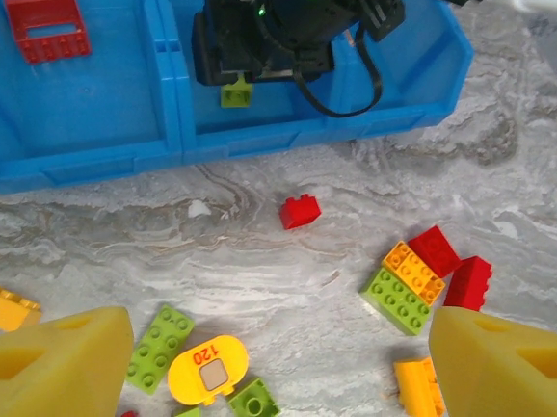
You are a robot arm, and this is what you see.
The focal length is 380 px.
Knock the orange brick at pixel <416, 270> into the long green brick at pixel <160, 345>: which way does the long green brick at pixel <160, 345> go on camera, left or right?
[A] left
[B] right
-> [A]
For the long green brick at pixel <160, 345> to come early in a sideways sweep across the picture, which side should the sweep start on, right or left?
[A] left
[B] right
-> [A]
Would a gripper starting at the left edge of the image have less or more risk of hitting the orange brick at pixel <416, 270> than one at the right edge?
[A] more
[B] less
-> [B]
